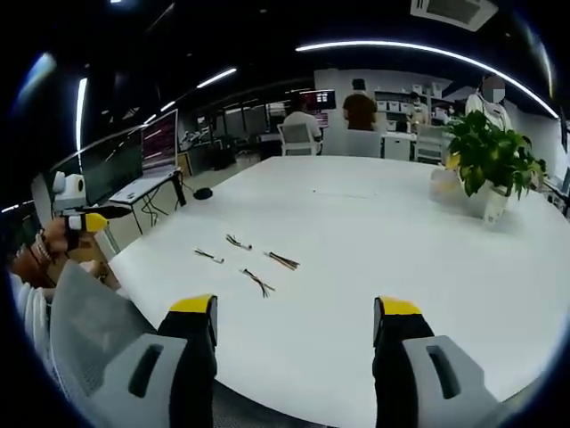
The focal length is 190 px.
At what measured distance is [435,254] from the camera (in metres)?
0.304

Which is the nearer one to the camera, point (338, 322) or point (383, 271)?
point (338, 322)

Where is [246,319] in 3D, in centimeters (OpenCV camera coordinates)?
(-6.8, 15.6, 25.3)

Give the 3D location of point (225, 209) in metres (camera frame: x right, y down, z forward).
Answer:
(-0.217, -0.025, 0.604)

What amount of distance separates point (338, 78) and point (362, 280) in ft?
19.140

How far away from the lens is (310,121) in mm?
2220

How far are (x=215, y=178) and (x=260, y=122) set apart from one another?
2312 mm

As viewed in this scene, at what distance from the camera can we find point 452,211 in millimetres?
425

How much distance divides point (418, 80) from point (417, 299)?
5938 mm

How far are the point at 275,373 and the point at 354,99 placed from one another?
2.730 metres

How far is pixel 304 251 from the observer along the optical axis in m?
0.382

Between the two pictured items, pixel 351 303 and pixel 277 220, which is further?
pixel 277 220

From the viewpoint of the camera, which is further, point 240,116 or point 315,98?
point 240,116

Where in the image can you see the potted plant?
(488, 160)

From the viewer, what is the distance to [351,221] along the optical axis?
45.8 cm

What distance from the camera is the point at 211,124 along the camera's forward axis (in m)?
4.681

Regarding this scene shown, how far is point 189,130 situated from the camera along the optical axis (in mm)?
4491

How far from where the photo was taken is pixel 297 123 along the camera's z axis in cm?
225.0
